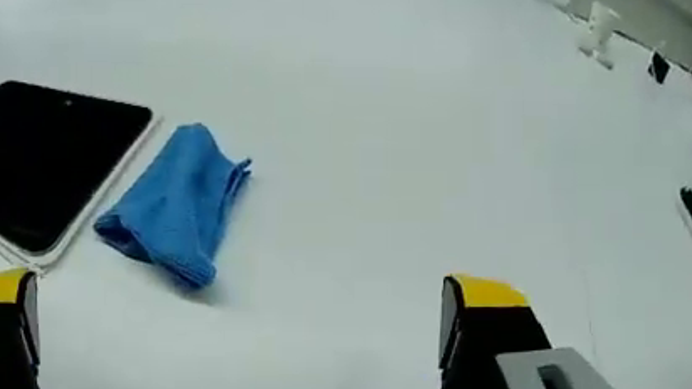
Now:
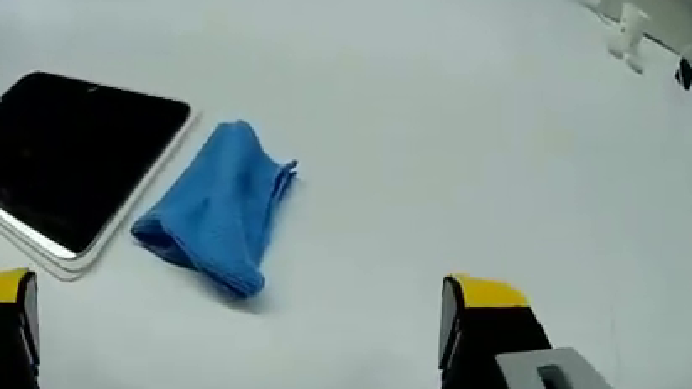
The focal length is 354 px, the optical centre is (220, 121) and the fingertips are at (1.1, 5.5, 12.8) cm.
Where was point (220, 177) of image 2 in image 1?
[177, 177]
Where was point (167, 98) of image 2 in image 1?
[130, 103]
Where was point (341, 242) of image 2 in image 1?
[295, 237]
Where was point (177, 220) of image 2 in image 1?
[135, 217]
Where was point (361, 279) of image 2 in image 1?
[317, 272]
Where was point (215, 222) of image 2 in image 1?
[171, 218]
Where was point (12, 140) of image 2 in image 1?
out of view
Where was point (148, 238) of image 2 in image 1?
[109, 234]
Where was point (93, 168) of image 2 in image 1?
[60, 170]
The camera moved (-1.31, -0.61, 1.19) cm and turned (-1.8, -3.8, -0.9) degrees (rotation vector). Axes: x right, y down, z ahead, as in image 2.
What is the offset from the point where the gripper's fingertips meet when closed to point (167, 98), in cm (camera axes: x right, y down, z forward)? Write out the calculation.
Same point in image 1: (130, 103)
Lens distortion: too large to triangulate
Estimated depth ≈ 29.9 cm
Right of the camera = (x − centre x) × depth / focal length = (167 − 220) × 29.9 / 354 = -4.5 cm
Down from the camera = (y − centre y) × depth / focal length = (98 − 121) × 29.9 / 354 = -1.9 cm
Offset = (right, down, depth) − fingertips = (-4.5, -1.9, 29.9) − (1.1, 5.5, 12.8) = (-5.6, -7.4, 17.1) cm
Between the fingers? no
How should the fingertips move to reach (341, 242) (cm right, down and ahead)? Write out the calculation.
Same point in image 1: (295, 237)
Lens distortion: too large to triangulate
Estimated depth ≈ 18.9 cm
Right of the camera ≈ 7.1 cm
Down from the camera ≈ 7.1 cm
Offset = (right, down, depth) − fingertips = (7.1, 7.1, 18.9) − (1.1, 5.5, 12.8) = (6.0, 1.6, 6.1) cm
Between the fingers? no
